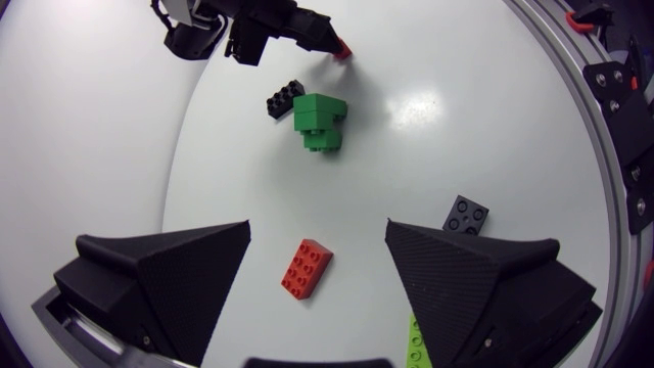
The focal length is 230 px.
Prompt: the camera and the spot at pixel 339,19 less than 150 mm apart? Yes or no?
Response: No

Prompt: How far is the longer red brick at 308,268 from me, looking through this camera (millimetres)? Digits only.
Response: 226

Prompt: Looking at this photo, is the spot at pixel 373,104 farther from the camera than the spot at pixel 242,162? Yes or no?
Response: No

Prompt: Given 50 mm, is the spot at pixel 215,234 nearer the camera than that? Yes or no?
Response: No

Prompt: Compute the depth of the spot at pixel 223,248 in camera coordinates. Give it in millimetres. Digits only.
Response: 82

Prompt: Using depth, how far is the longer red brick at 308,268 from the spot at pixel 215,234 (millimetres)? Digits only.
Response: 171

